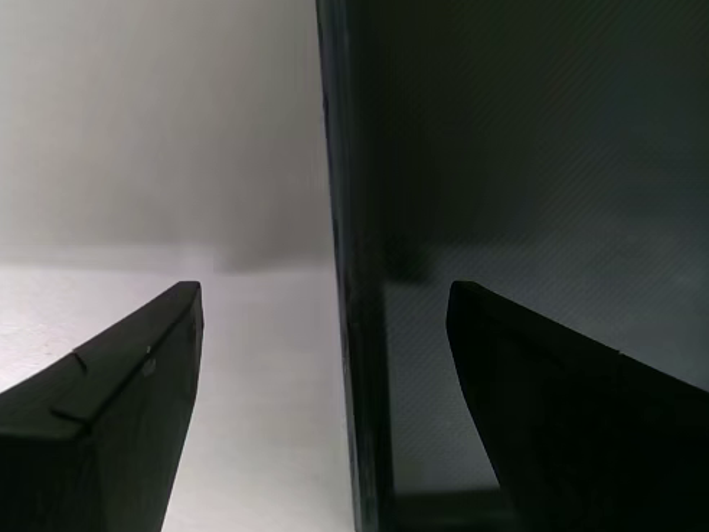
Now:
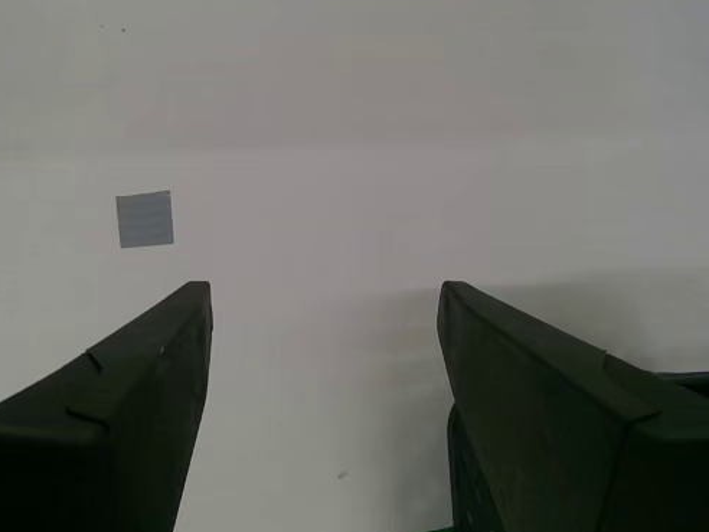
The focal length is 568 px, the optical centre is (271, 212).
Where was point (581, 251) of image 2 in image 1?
out of view
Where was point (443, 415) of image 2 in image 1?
out of view
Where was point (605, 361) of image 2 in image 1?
on the gripper
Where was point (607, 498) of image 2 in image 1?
on the gripper
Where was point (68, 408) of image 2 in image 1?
on the gripper
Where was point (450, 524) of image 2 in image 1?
out of view
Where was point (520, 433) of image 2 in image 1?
on the gripper
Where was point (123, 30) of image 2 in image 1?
out of view
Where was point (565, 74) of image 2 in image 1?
out of view
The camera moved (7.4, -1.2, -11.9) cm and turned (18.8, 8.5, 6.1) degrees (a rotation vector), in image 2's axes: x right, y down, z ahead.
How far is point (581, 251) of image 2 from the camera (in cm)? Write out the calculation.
Same point in image 1: out of view, so can't triangulate
Estimated depth ≈ 27.9 cm
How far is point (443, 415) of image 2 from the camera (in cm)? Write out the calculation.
Same point in image 1: out of view, so can't triangulate
Estimated depth ≈ 25.9 cm
